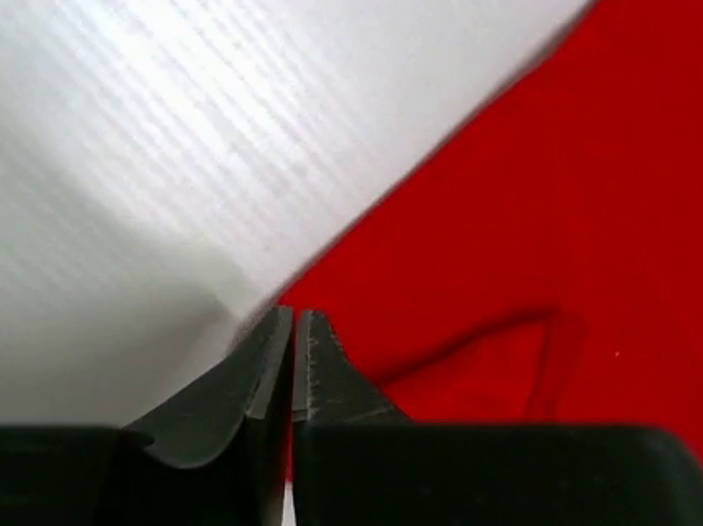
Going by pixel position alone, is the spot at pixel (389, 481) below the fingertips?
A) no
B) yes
B)
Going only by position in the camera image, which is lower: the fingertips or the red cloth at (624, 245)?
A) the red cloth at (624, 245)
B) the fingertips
B)
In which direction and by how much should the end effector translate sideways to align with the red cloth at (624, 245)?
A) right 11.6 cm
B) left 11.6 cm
A)
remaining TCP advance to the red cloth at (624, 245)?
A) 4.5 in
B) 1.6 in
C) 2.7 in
C)
